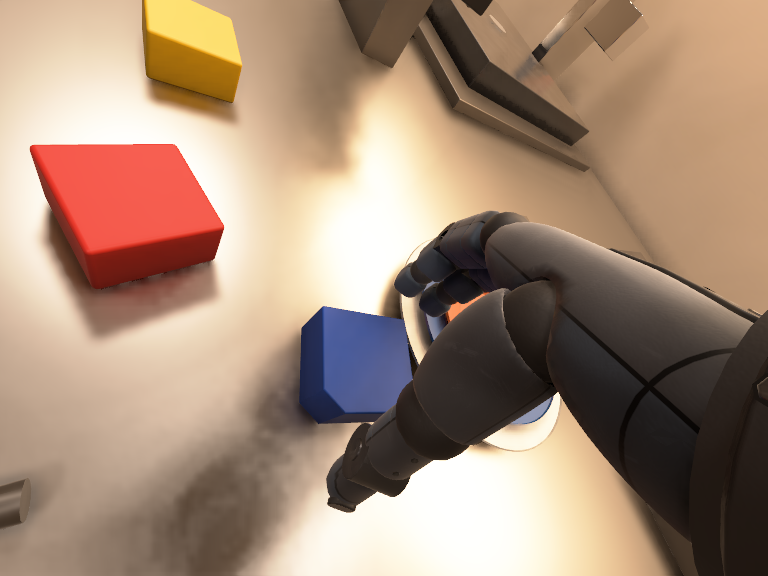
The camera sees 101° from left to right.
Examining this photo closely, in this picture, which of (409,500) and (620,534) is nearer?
(409,500)

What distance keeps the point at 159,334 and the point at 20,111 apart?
0.125 metres

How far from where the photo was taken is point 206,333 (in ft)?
0.486

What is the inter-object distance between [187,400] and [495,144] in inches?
20.88

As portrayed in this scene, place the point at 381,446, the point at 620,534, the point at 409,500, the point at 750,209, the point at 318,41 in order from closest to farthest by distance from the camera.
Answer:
the point at 381,446, the point at 409,500, the point at 620,534, the point at 318,41, the point at 750,209

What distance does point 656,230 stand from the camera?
74.4 centimetres

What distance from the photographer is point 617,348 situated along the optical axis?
49 millimetres

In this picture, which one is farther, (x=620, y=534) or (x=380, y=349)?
(x=620, y=534)

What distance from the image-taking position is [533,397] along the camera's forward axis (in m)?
0.069

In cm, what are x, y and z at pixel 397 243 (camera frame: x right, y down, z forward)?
(1.1, -3.6, 25.6)

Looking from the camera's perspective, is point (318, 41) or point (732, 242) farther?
point (732, 242)

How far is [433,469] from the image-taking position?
7.11 inches

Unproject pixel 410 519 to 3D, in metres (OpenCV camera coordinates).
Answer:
(0.013, 0.117, 0.161)

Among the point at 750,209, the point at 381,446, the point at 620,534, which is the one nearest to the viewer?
the point at 381,446

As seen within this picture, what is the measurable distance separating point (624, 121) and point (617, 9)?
0.835ft

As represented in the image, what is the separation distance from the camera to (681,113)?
2.307ft

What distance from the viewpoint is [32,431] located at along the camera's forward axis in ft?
0.346

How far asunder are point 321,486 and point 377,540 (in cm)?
3.7

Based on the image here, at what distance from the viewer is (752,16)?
0.619m

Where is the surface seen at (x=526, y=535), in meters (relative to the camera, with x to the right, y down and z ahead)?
(0.087, 0.152, 0.195)

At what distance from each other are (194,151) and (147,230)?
90 millimetres

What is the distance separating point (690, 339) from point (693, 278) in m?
0.914

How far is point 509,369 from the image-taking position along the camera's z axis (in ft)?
0.221
